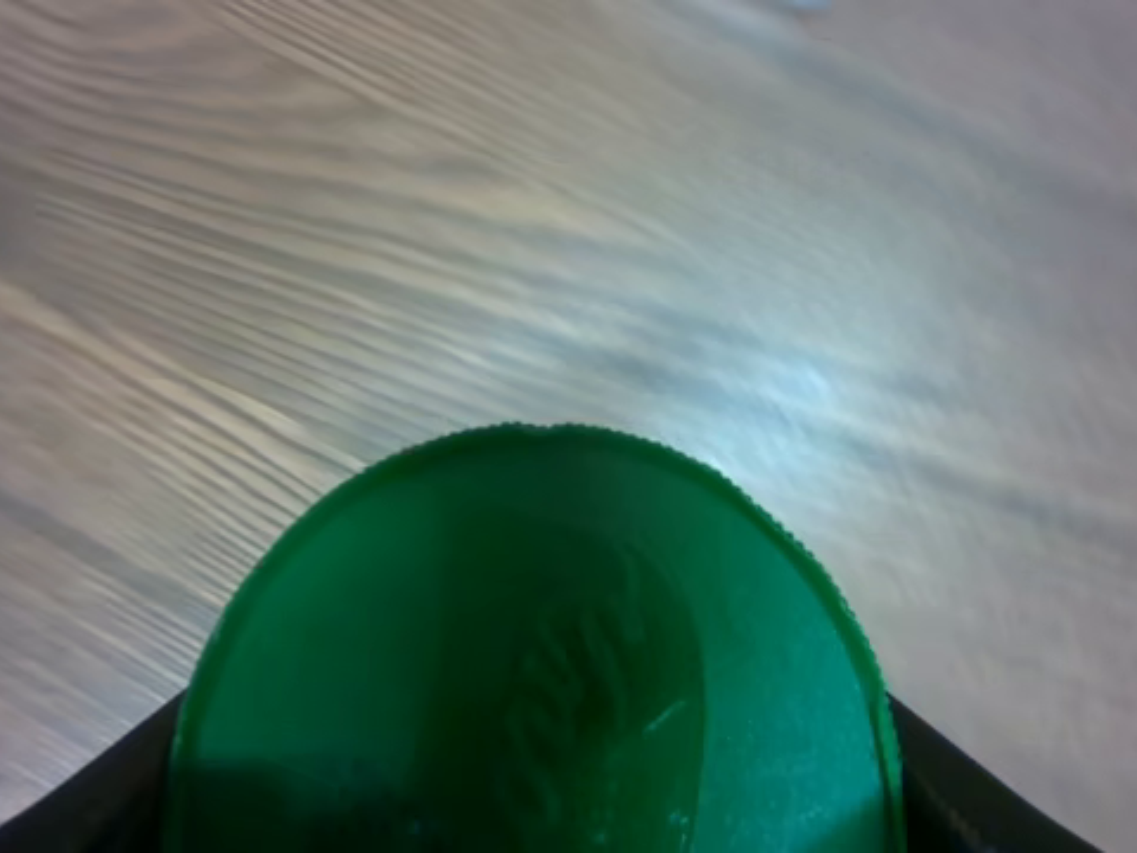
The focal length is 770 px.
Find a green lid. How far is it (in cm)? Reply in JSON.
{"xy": [536, 662], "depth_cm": 6.7}
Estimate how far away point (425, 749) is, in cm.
6.6
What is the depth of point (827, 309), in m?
0.278
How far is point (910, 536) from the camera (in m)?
0.272
